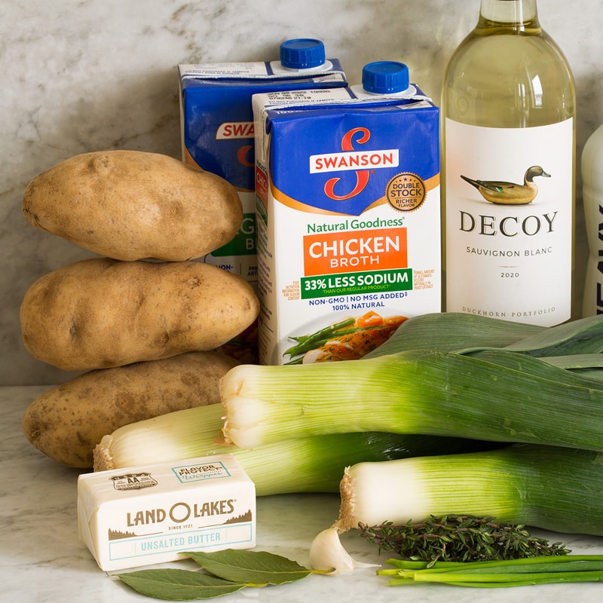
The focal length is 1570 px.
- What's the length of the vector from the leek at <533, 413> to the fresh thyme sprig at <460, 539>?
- About 0.071 m.
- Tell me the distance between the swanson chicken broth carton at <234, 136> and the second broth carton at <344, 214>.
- Straight line: 0.084 m.
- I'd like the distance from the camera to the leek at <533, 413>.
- The camera is 0.772 m from the leek at <533, 413>.
